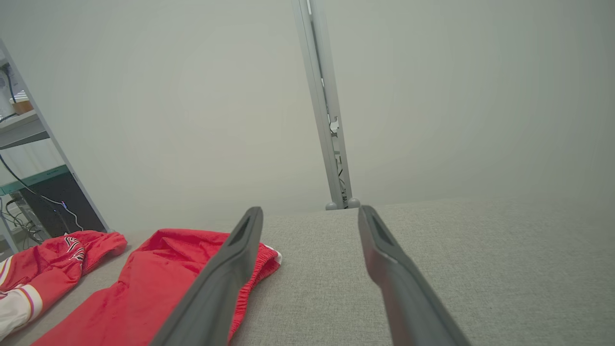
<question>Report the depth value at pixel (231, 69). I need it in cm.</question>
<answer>approximately 64.4 cm</answer>
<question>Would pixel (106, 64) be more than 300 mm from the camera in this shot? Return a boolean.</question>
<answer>true</answer>
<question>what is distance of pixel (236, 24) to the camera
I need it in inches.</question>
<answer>approximately 23.5 in</answer>
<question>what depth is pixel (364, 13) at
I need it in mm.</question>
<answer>approximately 547 mm</answer>
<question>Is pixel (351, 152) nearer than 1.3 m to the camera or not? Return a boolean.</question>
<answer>true</answer>
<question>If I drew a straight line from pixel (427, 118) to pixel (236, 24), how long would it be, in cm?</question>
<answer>approximately 55.3 cm</answer>
